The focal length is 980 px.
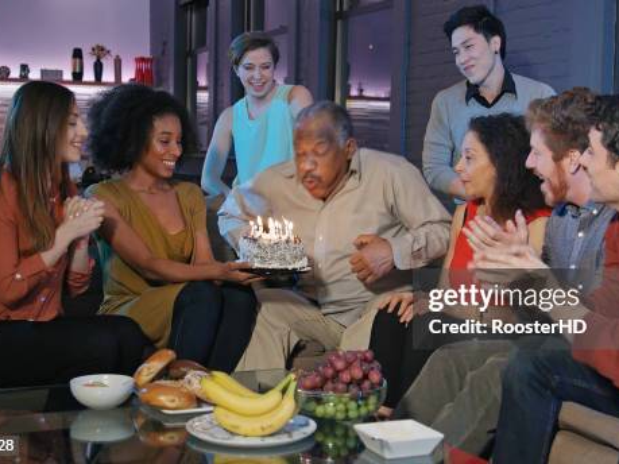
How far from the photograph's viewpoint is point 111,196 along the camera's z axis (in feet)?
11.3

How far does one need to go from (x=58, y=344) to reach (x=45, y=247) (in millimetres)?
299

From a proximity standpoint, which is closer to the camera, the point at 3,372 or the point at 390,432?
the point at 390,432

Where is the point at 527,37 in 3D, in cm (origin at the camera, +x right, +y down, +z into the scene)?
(107, -96, 478)

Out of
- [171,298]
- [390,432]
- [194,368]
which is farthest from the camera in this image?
[171,298]

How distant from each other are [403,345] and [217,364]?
0.68 m

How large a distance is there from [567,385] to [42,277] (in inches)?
61.5

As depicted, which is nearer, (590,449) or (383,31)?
(590,449)

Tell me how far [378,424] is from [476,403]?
0.54m

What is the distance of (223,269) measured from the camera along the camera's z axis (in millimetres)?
3323

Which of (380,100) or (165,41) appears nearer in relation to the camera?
(380,100)

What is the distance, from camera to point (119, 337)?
3133mm

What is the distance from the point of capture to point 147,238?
11.3 ft

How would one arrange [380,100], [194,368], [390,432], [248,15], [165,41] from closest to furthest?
[390,432] < [194,368] < [380,100] < [248,15] < [165,41]

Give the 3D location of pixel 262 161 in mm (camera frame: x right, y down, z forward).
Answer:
(-223, -334, 4630)

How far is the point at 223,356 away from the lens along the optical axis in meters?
3.32

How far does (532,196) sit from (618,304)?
2.09 ft

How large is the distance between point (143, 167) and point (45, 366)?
34.6 inches

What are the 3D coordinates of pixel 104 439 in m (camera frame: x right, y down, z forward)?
(-0.47, 0.47, 2.26)

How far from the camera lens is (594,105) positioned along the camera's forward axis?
2.62m

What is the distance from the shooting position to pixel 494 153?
9.86 ft

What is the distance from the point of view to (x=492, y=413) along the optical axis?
2.67 metres

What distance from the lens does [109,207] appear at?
3405mm
